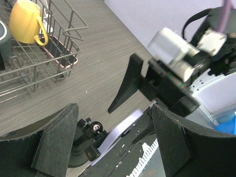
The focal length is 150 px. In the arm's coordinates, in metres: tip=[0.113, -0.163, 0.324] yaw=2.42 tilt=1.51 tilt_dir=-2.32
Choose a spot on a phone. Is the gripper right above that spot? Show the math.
Phone: pixel (119, 130)
Going straight down, the gripper lands at: (61, 158)
Offset right in the picture ~ 0.034 m
Offset up in the picture ~ -0.001 m
Picture right, in the arm's axes = (cos(yaw), sin(yaw)) = (cos(2.42), sin(2.42)) = (-0.751, 0.661)
Picture up, in the arm's axes = (-sin(yaw), cos(yaw)) = (-0.661, -0.751)
Move = offset right * picture right + offset up * picture up = 0.034 * (-0.751, 0.661) + (-0.001) * (-0.661, -0.751) = (-0.025, 0.023) m
Goal = tip + move = (0.113, -0.163) + (-0.025, 0.023) = (0.088, -0.140) m
Length of the move = sqrt((-0.025)**2 + 0.023**2) = 0.034 m
Lined up (within 0.02 m)? 0.034 >= 0.02, so no
